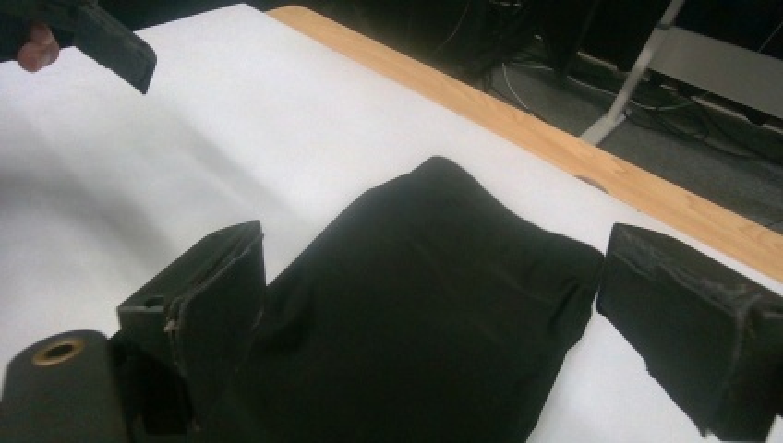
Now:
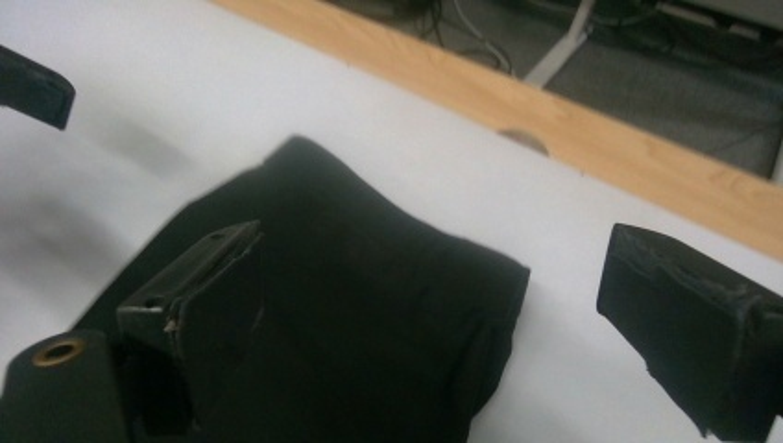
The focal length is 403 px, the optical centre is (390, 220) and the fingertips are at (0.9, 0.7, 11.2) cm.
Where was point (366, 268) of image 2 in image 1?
[491, 247]
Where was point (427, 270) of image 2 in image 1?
[536, 251]
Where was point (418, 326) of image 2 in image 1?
[530, 287]
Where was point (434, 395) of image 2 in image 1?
[543, 330]
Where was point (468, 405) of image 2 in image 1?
[565, 339]
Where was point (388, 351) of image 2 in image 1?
[509, 301]
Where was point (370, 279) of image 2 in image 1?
[494, 255]
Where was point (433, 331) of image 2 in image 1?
[540, 290]
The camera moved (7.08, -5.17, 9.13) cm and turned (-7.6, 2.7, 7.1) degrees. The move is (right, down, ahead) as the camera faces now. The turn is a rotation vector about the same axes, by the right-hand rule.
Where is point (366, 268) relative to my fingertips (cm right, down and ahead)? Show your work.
Same point in image 1: (491, 247)
Lens distortion: small
Corrected for the turn = (491, 247) rotated by (7.6, -2.7, -7.1) degrees = (470, 182)
Disparity in x = 470 − 366 = 104 px
Pixels from centre = 470 − 390 = 80 px
Depth = (focal length × move right − pixels from centre × move ahead) / disparity = (403 × 7.08 − 80 × 9.13) / 104 = (2853.24 − 730.4) / 104 = 2122.84 / 104 = 20.4 cm
Right of the camera = (x − centre x) × depth / focal length = (366 − 390) × 20.4 / 403 = -1.2 cm
Down from the camera = (y − centre y) × depth / focal length = (268 − 220) × 20.4 / 403 = 2.4 cm
From the fingertips = (right, down, depth) − fingertips = (-1.2, 2.4, 20.4) − (0.9, 0.7, 11.2) = (-2.1, 1.7, 9.2) cm
Between the fingers? no
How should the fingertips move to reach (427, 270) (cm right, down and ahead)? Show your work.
Same point in image 1: (536, 251)
Lens distortion: small
Corrected for the turn = (536, 251) rotated by (7.6, -2.7, -7.1) degrees = (514, 181)
Disparity in y = 181 − 270 = -89 px
Pixels from centre = 181 − 220 = -39 px
Depth = (focal length × move down − pixels from centre × move ahead) / disparity = (403 × (-5.17) − (-39) × 9.13) / (-89) = (-2083.51 − (-356.07)) / (-89) = -1727.44 / (-89) = 19.4 cm
Right of the camera = (x − centre x) × depth / focal length = (427 − 390) × 19.4 / 403 = 1.8 cm
Down from the camera = (y − centre y) × depth / focal length = (270 − 220) × 19.4 / 403 = 2.4 cm
From the fingertips = (right, down, depth) − fingertips = (1.8, 2.4, 19.4) − (0.9, 0.7, 11.2) = (0.9, 1.7, 8.2) cm
Between the fingers? no
